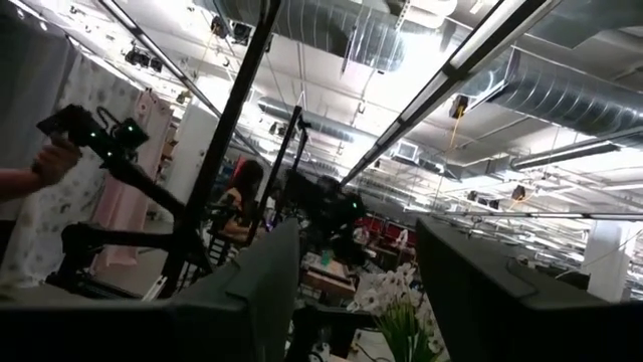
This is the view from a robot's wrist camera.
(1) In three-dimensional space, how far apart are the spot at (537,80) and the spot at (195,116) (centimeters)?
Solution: 449.0
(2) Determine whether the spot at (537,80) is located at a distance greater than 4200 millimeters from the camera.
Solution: No.
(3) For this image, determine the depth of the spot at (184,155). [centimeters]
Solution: 501.2
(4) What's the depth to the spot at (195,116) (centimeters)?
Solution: 509.1
